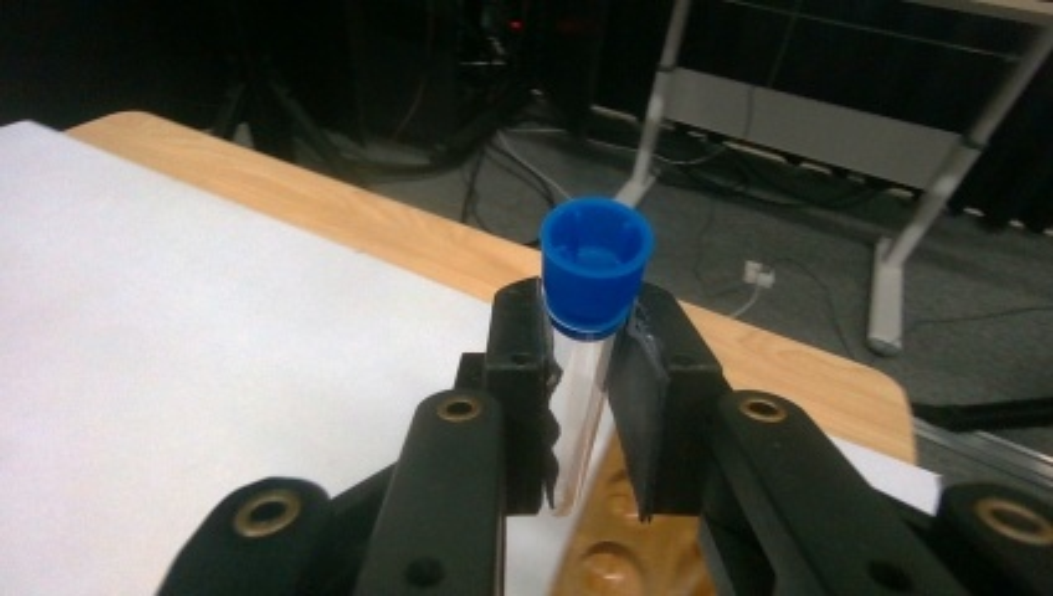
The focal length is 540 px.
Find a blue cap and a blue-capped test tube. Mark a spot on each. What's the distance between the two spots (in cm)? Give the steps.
Blue cap: at (604, 234), depth ≈ 7.9 cm
Blue-capped test tube: at (574, 249), depth ≈ 8.0 cm
Difference across the image ≈ 0.5 cm
Depth difference = 8.0 − 7.9 = 0.1 cm
Total distance = √(difference across the image² + depth difference²) = √(0.5² + 0.1²) = 0.5 cm
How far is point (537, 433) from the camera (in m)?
0.080
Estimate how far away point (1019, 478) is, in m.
1.070
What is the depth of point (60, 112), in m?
1.070
